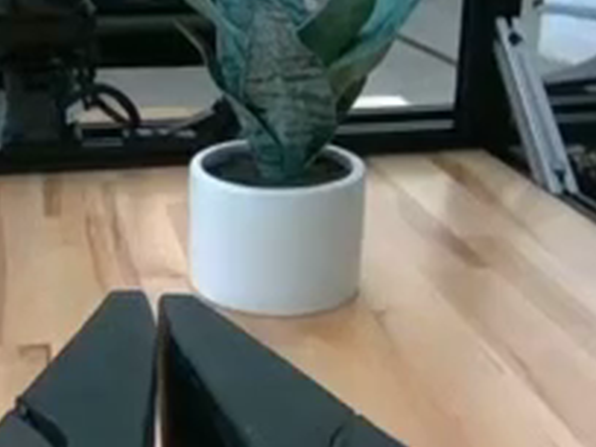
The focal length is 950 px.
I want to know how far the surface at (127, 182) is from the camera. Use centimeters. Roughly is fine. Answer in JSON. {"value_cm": 70}
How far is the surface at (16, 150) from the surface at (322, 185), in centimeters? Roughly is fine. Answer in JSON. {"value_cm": 30}
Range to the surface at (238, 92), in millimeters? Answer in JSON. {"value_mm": 522}
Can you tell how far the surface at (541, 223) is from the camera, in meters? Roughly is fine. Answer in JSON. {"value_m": 0.68}
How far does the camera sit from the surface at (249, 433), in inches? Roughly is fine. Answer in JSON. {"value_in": 3}
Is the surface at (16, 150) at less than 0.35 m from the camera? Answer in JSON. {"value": false}
